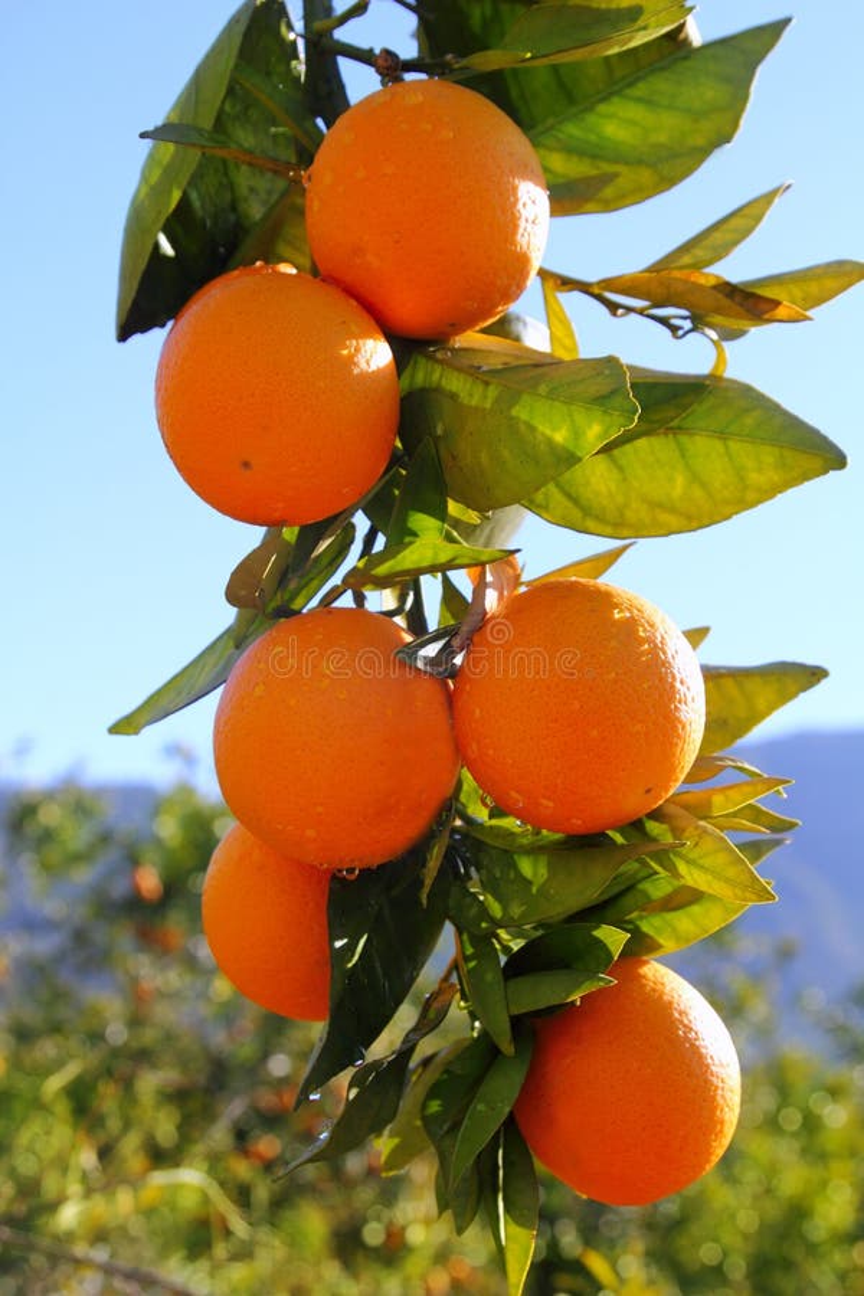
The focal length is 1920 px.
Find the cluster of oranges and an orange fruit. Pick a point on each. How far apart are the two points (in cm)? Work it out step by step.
Cluster of oranges: pixel (347, 686), depth ~ 56.3 cm
Orange fruit: pixel (428, 208), depth ~ 56.9 cm
Difference in the image plane ~ 14.3 cm
Depth difference = 56.9 - 56.3 = 0.6 cm
Straight-line distance = sqrt(difference in the image plane**2 + depth difference**2) = sqrt(14.3**2 + 0.6**2) = 14.3 cm
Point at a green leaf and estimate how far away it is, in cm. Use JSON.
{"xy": [689, 461], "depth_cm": 59.0}
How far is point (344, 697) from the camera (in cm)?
56.3
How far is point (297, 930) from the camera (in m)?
0.612
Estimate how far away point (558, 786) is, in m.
0.561
